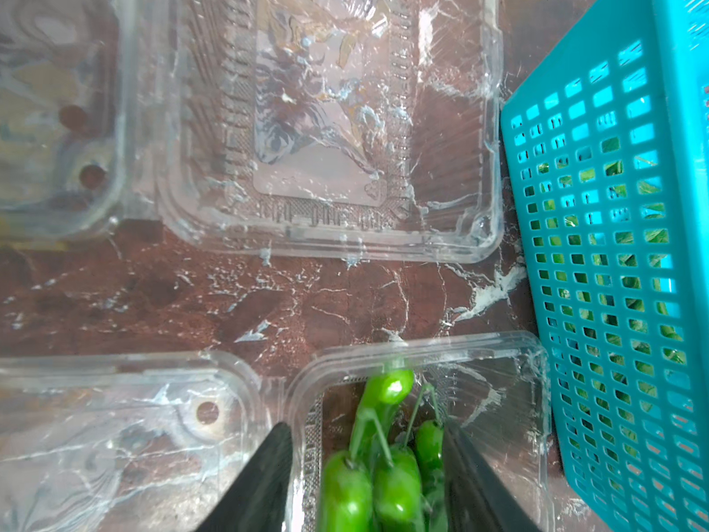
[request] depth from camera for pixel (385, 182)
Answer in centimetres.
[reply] 17.6 cm
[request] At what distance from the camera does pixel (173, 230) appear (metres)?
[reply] 0.135 m
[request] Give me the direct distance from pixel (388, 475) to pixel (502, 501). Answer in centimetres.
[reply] 9.1 cm
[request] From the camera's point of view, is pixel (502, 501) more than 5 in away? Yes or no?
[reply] No
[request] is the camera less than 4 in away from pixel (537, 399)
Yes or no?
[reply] No
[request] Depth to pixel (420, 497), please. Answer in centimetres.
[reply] 13.9 cm
